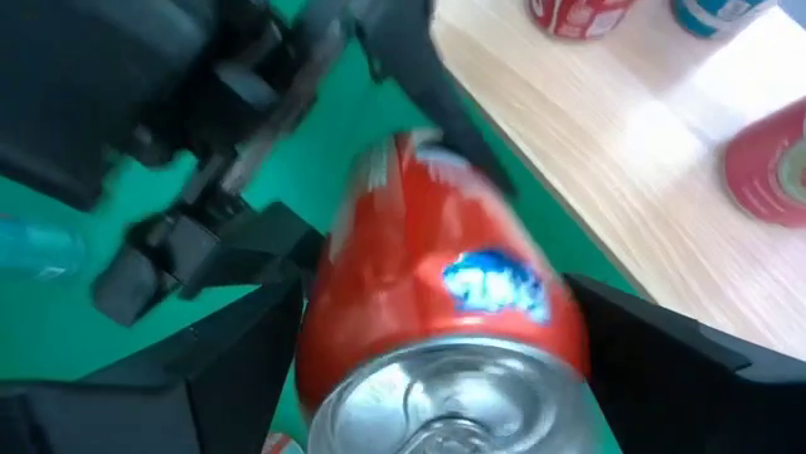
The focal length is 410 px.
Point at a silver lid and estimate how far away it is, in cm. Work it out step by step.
Location: (462, 395)
Edge pixels: (330, 395), (583, 395)
Apparent size = 583 − 330 = 253 px
Actual size ≈ 4.7 cm
Depth = focal length × actual size ÷ apparent size = 410 × 4.7 ÷ 253 = 7.6 cm
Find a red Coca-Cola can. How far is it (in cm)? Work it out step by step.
Location: (581, 19)
Edge pixels: (534, 19), (621, 19)
Apparent size = 621 − 534 = 87 px
Actual size ≈ 5.0 cm
Depth = focal length × actual size ÷ apparent size = 410 × 5.0 ÷ 87 = 23.6 cm
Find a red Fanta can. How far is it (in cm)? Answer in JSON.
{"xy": [443, 347], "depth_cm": 6.8}
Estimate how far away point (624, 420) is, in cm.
8.1
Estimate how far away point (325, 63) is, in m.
0.13
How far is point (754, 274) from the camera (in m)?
0.23
